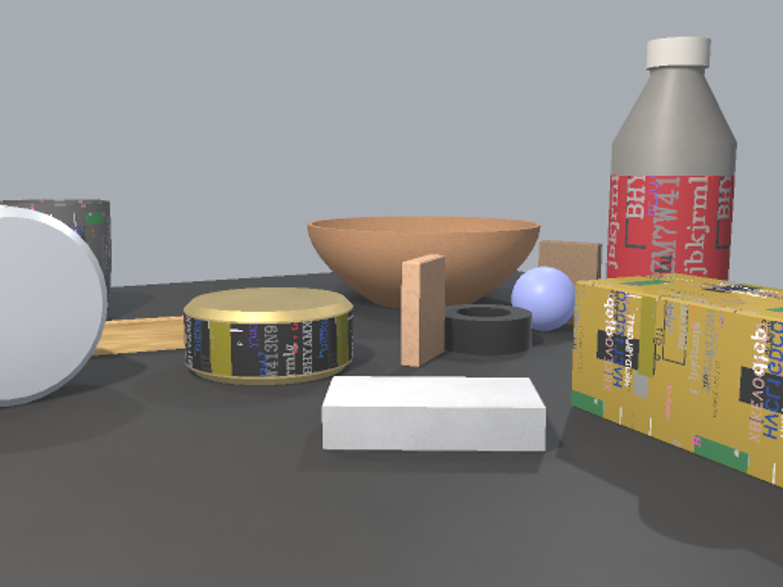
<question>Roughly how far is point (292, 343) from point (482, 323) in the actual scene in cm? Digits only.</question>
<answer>11</answer>
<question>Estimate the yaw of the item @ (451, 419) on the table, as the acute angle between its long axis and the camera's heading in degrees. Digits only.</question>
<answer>89</answer>
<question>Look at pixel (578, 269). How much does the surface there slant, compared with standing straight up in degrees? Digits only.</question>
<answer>0</answer>
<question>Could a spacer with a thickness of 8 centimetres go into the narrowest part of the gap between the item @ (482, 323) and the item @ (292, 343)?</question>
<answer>no</answer>
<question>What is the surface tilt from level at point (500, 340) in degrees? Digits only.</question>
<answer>90</answer>
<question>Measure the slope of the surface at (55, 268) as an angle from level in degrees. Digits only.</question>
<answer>90</answer>
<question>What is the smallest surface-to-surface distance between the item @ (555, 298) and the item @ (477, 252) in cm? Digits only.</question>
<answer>4</answer>
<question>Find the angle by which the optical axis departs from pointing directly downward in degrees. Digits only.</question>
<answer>81</answer>
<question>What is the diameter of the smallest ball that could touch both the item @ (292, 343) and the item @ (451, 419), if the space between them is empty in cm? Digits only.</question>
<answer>5</answer>
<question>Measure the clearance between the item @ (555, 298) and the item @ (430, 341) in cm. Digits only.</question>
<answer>7</answer>
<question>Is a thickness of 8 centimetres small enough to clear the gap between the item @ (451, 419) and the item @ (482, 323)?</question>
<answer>yes</answer>
